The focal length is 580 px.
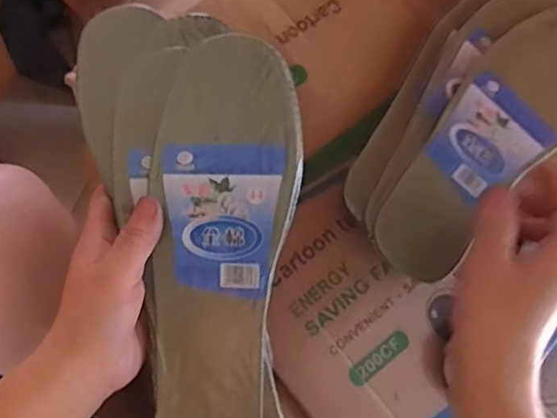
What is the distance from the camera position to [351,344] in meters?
0.436

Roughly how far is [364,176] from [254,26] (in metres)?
0.141

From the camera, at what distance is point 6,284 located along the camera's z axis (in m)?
0.467

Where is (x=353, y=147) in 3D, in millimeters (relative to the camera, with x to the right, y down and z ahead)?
(53, -46, 467)

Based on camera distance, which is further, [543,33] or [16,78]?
[16,78]

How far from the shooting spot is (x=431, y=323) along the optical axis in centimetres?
45.6

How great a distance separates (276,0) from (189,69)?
155 millimetres

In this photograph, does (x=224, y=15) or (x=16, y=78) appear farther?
(x=16, y=78)

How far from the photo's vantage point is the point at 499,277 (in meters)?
0.369

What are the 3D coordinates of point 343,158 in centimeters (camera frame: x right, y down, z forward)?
(4.6, -3.8, 46.4)

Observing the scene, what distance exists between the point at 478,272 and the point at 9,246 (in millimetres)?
357

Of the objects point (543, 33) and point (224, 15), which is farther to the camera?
point (543, 33)

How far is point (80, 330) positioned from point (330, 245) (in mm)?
207

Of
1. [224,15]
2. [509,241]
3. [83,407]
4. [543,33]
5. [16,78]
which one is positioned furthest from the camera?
[16,78]

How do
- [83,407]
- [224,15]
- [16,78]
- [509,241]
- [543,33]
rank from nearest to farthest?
[83,407] → [509,241] → [224,15] → [543,33] → [16,78]

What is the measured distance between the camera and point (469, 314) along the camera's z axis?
373 millimetres

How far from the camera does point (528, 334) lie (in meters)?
0.357

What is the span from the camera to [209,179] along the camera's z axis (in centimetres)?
35.0

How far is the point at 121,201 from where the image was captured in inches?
13.77

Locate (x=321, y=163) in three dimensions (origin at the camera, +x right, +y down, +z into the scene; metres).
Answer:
(0.029, -0.035, 0.461)

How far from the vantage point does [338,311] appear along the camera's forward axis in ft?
1.443

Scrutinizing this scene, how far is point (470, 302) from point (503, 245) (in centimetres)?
3.7

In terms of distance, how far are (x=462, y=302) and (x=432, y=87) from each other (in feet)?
0.583
